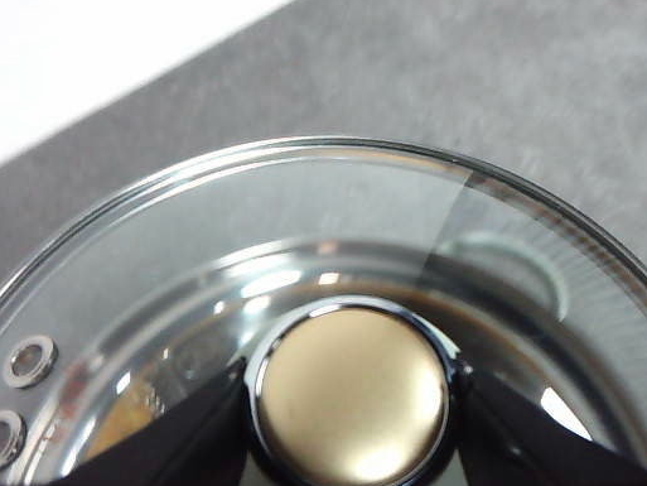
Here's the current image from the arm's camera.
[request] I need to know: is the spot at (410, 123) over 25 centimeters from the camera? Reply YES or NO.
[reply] YES
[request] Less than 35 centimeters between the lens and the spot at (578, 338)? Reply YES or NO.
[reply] YES
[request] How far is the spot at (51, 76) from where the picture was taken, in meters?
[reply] ~0.519 meters
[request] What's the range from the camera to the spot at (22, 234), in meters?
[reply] ~0.470 meters
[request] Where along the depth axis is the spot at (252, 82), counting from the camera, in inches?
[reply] ~23.3 inches
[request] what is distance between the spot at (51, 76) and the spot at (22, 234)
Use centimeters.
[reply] ~14.7 centimeters
